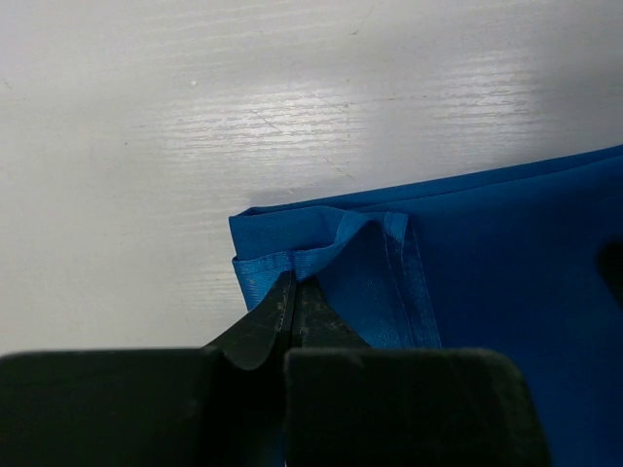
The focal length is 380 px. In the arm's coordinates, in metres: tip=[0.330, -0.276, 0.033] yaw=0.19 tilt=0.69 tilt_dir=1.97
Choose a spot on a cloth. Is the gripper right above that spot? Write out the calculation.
Cloth: at (477, 260)
Where the gripper would land: (308, 266)
Offset right in the picture ≈ 0.068 m
Offset up in the picture ≈ 0.007 m
Picture right, in the arm's axes = (cos(yaw), sin(yaw)) = (cos(0.19), sin(0.19)) = (0.982, 0.189)
Picture up, in the arm's axes = (-sin(yaw), cos(yaw)) = (-0.189, 0.982)
Move = offset right · picture right + offset up · picture up = 0.068 · (0.982, 0.189) + 0.007 · (-0.189, 0.982) = (0.065, 0.020) m
Target = tip + move = (0.330, -0.276) + (0.065, 0.020) = (0.395, -0.256) m
Distance to move = √(0.065² + 0.020²) = 0.068 m
Lined up (within 0.02 m)? 0.068 ≥ 0.02, so no
